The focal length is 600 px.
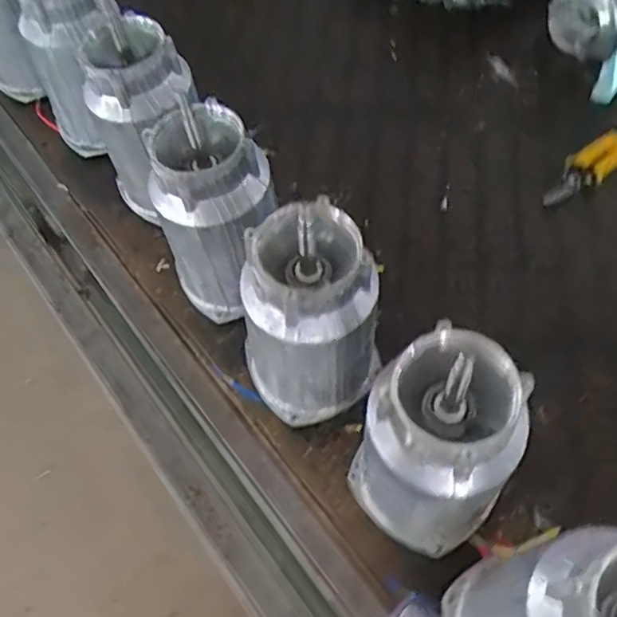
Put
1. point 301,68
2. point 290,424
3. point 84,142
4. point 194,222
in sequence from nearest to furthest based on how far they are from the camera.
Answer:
1. point 194,222
2. point 290,424
3. point 84,142
4. point 301,68

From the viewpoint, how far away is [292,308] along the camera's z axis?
0.481 metres

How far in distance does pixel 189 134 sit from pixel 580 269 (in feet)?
1.533

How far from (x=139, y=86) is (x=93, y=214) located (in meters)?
0.219

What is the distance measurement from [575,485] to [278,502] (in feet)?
0.979

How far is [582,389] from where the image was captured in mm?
636

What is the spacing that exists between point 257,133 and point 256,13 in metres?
0.273

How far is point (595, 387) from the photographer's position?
2.075 ft

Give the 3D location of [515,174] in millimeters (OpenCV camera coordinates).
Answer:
(267, -172, 774)

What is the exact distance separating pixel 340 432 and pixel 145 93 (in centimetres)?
40.8

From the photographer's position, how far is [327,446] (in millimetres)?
621

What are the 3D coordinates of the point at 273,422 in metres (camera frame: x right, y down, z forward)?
(-0.036, 0.120, 0.630)

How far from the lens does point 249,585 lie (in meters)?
0.579

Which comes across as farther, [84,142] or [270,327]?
[84,142]

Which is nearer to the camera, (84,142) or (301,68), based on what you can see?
(84,142)

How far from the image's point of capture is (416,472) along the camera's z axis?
0.437m

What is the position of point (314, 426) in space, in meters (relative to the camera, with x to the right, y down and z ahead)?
(0.006, 0.123, 0.629)

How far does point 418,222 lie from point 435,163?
0.096m

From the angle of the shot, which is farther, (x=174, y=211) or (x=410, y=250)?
(x=410, y=250)

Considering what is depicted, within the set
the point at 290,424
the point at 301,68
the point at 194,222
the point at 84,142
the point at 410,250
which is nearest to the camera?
the point at 194,222

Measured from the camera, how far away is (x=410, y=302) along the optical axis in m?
0.703

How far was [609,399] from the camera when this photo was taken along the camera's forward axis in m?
0.620

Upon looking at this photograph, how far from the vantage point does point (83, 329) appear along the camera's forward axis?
2.422 feet
